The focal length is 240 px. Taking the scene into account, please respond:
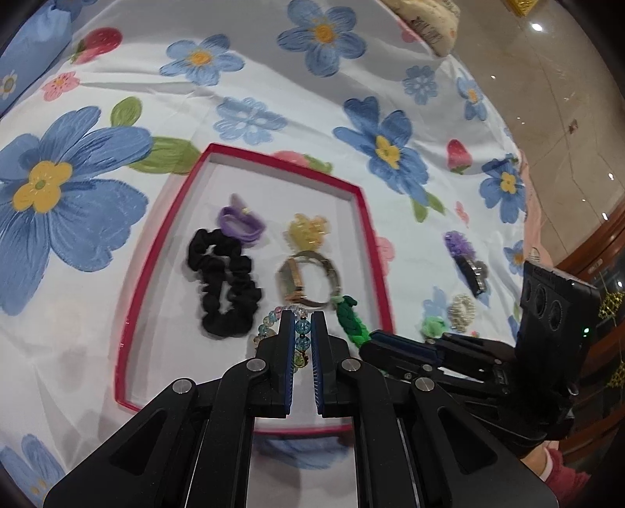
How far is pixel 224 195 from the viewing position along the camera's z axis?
0.247 m

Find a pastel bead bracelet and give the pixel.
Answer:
[302, 340]

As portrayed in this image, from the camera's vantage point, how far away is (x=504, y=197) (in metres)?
0.573

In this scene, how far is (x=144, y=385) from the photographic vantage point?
121 millimetres

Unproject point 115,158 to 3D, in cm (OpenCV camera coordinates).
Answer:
(-20.4, -10.8, 18.9)

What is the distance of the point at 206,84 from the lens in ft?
0.937

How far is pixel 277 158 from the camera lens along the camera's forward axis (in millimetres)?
284

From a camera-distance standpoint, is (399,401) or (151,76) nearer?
(399,401)

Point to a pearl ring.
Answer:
(461, 310)

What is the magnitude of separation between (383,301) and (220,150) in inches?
10.04

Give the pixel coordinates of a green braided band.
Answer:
(351, 322)

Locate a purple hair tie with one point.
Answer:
(240, 222)

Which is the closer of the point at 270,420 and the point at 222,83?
the point at 270,420

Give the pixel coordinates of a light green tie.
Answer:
[434, 326]

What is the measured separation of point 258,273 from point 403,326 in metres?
0.173

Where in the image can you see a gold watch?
(308, 281)

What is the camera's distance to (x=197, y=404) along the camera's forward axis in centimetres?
6.0

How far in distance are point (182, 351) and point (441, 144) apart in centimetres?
71.5

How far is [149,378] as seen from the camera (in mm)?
126

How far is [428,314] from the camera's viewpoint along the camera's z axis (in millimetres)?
285

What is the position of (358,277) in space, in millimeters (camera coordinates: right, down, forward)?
(62, 23, 259)

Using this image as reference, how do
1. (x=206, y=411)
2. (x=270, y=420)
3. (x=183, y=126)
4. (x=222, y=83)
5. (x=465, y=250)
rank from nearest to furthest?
(x=206, y=411)
(x=270, y=420)
(x=183, y=126)
(x=222, y=83)
(x=465, y=250)

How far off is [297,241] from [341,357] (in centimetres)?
16.7
